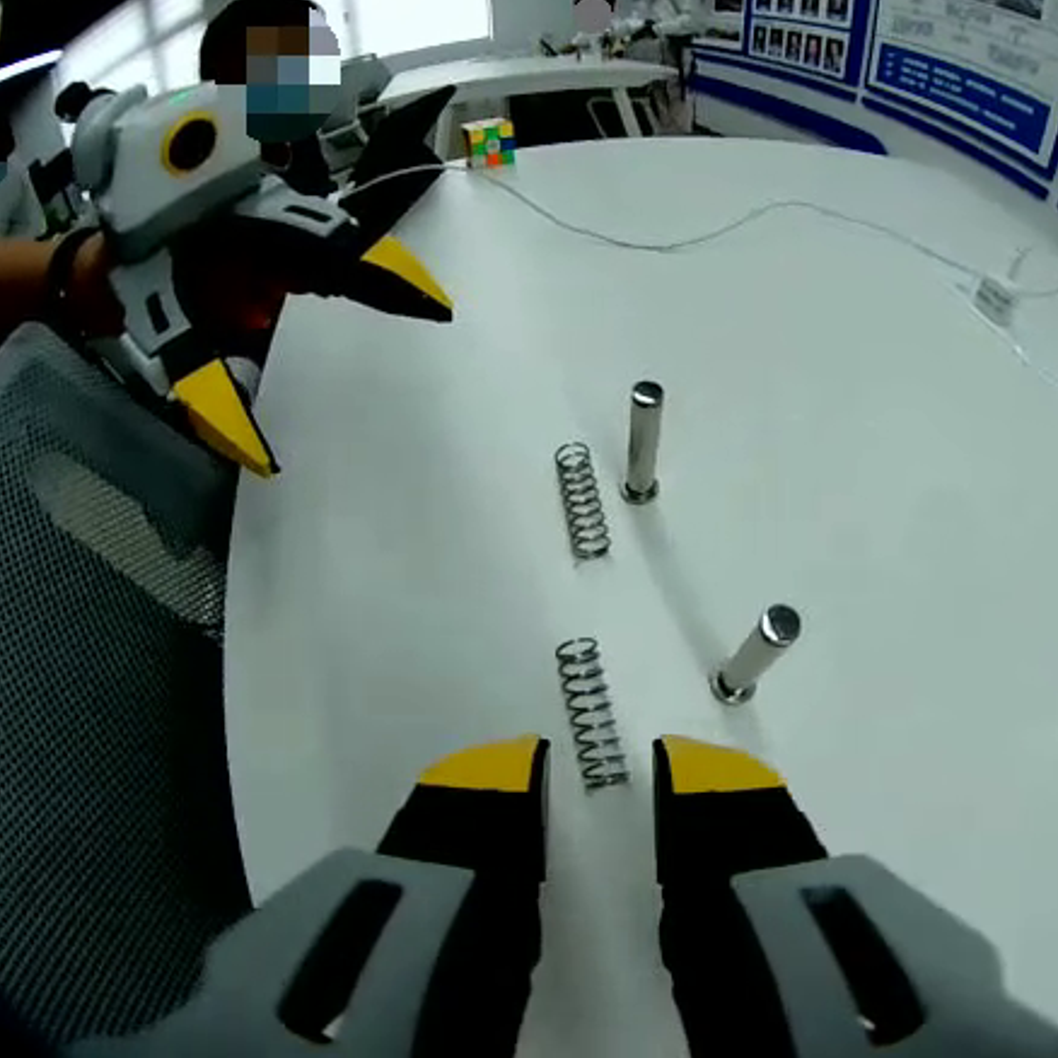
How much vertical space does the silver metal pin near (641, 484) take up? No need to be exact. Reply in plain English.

As it sits, the silver metal pin near (641, 484) is 6cm tall.

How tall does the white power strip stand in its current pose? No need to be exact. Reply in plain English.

The white power strip rises 4cm from the work surface.

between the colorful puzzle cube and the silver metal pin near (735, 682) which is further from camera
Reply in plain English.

When the colorful puzzle cube and the silver metal pin near (735, 682) are compared by camera distance, the farther is the colorful puzzle cube.

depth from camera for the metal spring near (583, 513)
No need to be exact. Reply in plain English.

The image puts the metal spring near (583, 513) at a depth of 21cm.

